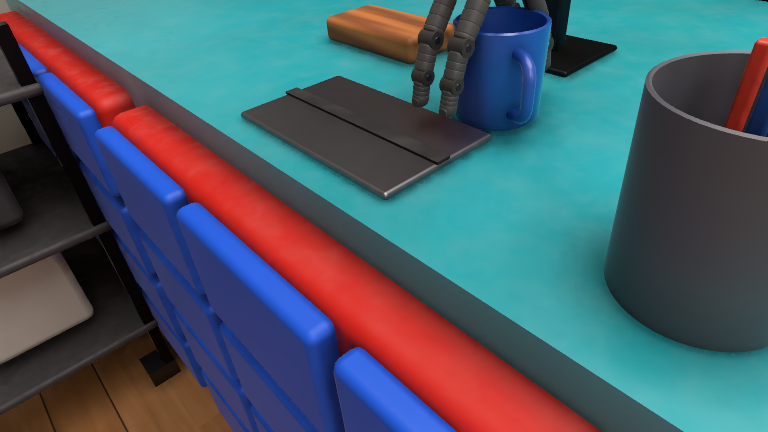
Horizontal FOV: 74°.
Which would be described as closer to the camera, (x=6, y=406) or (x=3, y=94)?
(x=3, y=94)

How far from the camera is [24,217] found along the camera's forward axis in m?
1.082

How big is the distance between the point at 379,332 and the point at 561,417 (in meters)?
0.129

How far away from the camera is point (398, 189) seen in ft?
1.375

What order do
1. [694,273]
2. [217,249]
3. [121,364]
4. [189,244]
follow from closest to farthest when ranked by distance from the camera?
[694,273], [217,249], [189,244], [121,364]

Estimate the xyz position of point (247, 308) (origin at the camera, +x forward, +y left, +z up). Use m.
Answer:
(0.462, 0.124, -0.084)

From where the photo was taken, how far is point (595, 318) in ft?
0.998

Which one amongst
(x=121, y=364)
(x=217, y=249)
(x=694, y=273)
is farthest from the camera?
(x=121, y=364)

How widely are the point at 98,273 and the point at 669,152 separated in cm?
147.2

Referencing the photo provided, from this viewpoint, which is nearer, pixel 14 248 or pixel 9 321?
pixel 14 248

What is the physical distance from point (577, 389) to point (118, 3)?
3.756 ft

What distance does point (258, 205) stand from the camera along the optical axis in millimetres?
495

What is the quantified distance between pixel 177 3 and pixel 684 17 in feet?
2.974

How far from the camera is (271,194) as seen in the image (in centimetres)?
51.2

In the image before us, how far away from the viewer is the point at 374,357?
14.05 inches

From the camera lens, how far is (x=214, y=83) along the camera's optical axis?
0.654 m

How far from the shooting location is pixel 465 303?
0.337 meters

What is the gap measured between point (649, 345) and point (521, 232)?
117mm

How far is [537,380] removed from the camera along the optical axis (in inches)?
12.41

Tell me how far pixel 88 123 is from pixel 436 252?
63.2 centimetres

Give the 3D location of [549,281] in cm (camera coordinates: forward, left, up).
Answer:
(33.1, -10.8, -4.3)

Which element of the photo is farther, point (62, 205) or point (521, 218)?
point (62, 205)

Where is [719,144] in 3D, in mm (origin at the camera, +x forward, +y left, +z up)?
(218, -144, 31)
